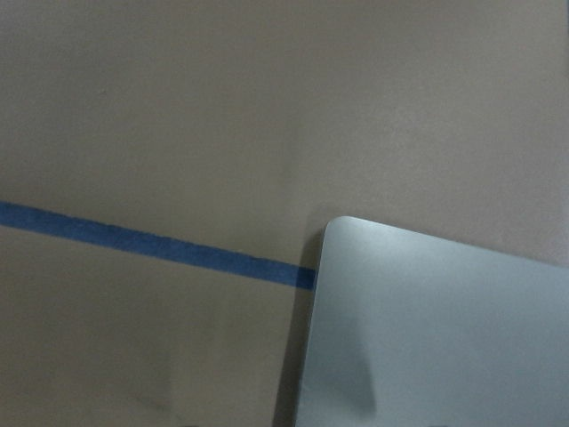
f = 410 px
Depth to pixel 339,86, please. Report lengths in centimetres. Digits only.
23.3
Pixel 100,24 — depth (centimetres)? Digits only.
21.6
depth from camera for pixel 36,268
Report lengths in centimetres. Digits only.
18.9
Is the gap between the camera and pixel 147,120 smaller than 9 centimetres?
no
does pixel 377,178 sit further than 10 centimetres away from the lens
yes
